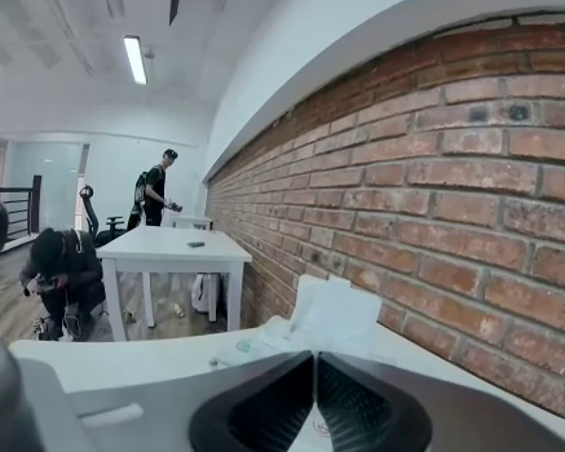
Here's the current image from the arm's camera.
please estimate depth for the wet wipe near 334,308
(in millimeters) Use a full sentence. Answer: The wet wipe near 334,308 lies at roughly 151 mm from the camera.
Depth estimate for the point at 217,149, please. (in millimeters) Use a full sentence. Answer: From where the picture was taken, the point at 217,149 is about 2040 mm away.
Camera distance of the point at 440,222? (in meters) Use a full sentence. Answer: Seen from the camera, the point at 440,222 lies at a depth of 0.267 m.
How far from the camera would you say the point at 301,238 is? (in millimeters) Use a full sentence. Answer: Seen from the camera, the point at 301,238 lies at a depth of 652 mm.
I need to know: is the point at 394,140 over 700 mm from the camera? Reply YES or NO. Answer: NO
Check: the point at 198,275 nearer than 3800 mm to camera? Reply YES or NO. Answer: YES
